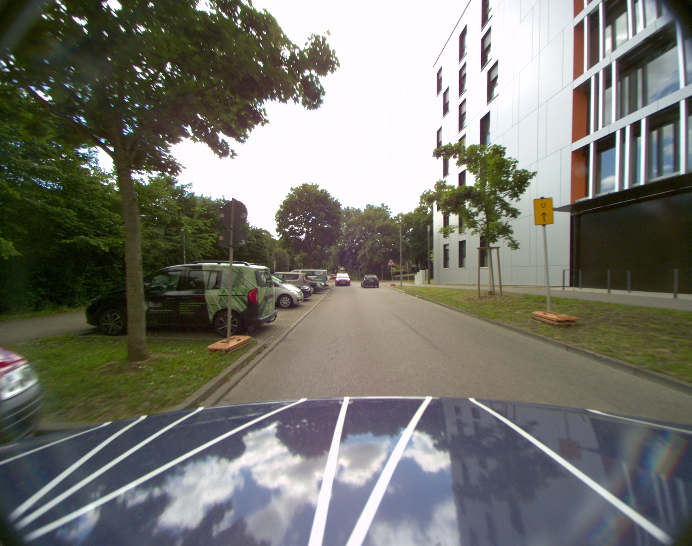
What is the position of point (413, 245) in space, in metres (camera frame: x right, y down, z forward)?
(15.30, -6.89, 56.13)

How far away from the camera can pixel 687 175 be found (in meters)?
6.92

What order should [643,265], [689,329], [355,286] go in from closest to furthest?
1. [689,329]
2. [643,265]
3. [355,286]

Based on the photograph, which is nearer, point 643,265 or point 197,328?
point 197,328

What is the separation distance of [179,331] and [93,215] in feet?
27.6

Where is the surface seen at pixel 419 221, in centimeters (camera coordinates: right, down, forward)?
(1618, -1219, 5460)

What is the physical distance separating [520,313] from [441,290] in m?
7.09

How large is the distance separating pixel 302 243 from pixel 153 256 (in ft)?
53.2

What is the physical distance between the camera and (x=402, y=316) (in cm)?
842

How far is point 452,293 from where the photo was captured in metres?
12.3

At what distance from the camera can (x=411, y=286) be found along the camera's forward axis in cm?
1955

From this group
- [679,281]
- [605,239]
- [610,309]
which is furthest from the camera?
[605,239]

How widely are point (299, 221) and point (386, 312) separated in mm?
21706

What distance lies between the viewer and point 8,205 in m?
7.62

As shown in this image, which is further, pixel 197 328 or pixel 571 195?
pixel 571 195

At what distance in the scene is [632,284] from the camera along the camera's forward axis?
9.15 meters

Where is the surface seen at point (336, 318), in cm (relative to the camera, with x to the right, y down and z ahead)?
(-41, 159, 913)

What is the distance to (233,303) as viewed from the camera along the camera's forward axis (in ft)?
18.1

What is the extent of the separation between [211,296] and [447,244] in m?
21.1

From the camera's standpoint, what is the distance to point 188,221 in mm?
14381

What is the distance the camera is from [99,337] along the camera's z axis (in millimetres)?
6030

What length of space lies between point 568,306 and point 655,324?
80.0 inches

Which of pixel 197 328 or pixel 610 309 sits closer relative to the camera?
pixel 197 328
